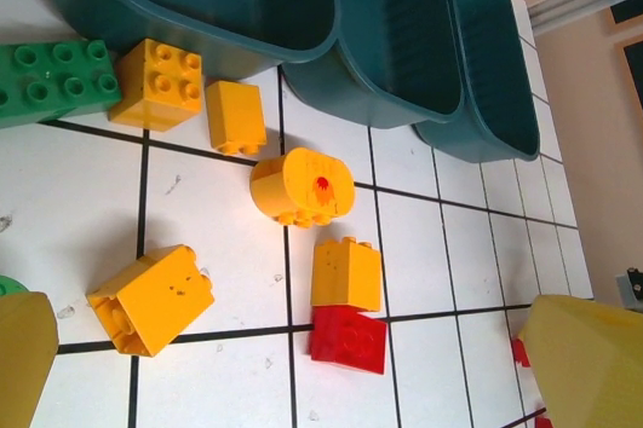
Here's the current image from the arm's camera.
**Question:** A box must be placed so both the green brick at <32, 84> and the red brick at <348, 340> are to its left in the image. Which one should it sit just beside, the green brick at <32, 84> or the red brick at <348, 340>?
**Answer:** the red brick

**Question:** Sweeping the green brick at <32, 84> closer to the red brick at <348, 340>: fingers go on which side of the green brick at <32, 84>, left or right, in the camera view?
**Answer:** left

